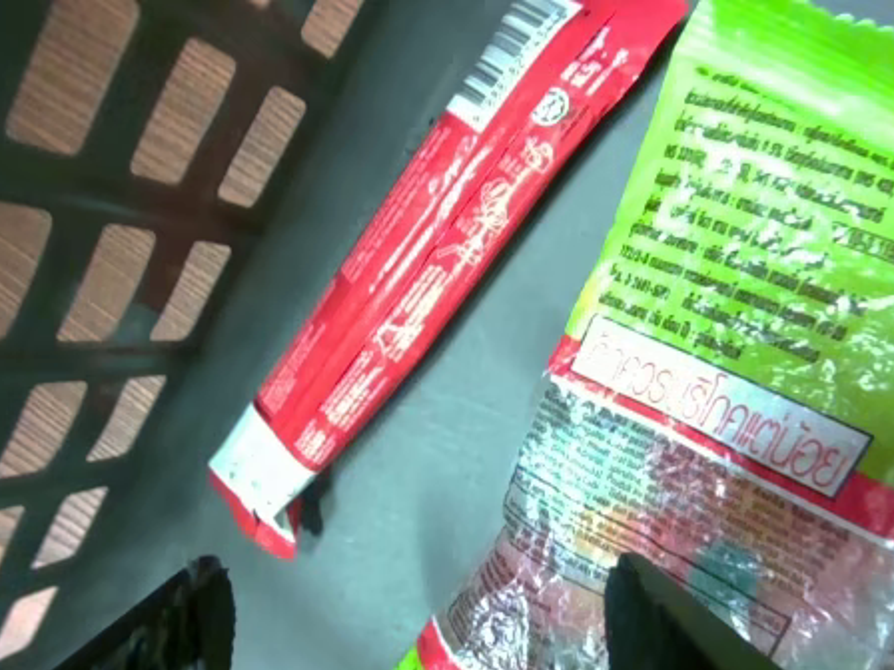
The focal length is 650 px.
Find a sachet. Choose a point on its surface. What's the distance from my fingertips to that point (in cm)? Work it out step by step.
Where the fingertips would meet: pixel (415, 589), depth ≈ 9.5 cm
Sachet: pixel (422, 262), depth ≈ 14.5 cm
Forward = object depth - fingertip depth = 14.5 - 9.5 = 5.0 cm
Right of the fingertips ≈ 0.1 cm
Down from the fingertips ≈ -5.6 cm
Distance = sqrt(forward^2 + right^2 + down^2) = sqrt(5.0^2 + 0.1^2 + (-5.6)^2) = 7.5 cm
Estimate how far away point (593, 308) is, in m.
0.125
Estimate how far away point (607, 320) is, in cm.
12.3
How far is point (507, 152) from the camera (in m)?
0.138
